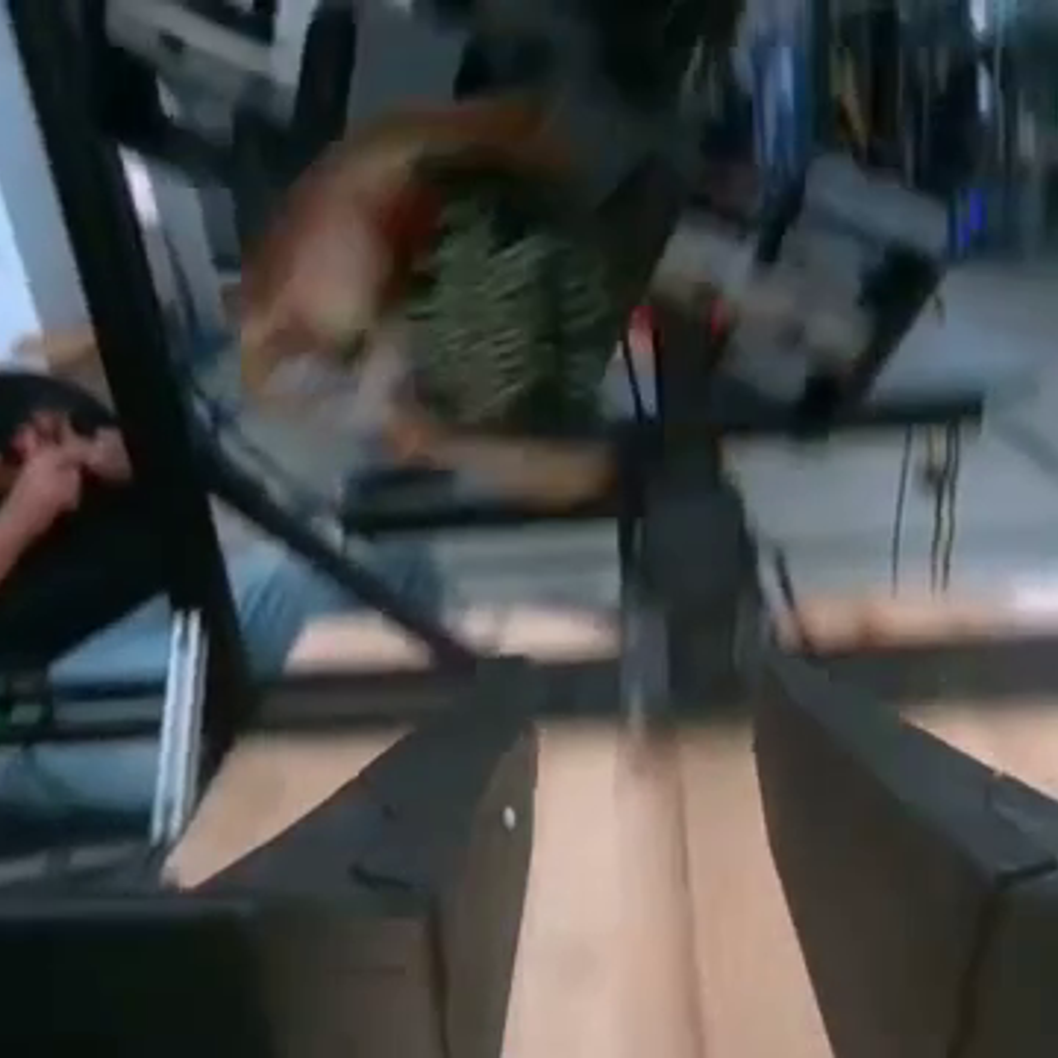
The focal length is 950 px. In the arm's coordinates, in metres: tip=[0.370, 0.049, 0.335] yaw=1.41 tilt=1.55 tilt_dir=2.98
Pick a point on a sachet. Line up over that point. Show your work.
Sachet: at (409, 218)
Spot straight below the gripper: below the image
Error right in the image: about -0.031 m
Error up in the image: about 0.073 m
Image right, in the arm's axes = (cos(yaw), sin(yaw)) = (cos(1.41), sin(1.41)) = (0.160, 0.987)
Image up, in the arm's axes = (-sin(yaw), cos(yaw)) = (-0.987, 0.160)
Move = error right * image right + error up * image up = -0.031 * (0.160, 0.987) + 0.073 * (-0.987, 0.160) = (-0.077, -0.019) m
New position = tip + move = (0.370, 0.049) + (-0.077, -0.019) = (0.293, 0.030) m
Distance to move = sqrt((-0.077)^2 + (-0.019)^2) = 0.079 m
Already lined up (within 0.02 m)? 0.079 >= 0.02, so no
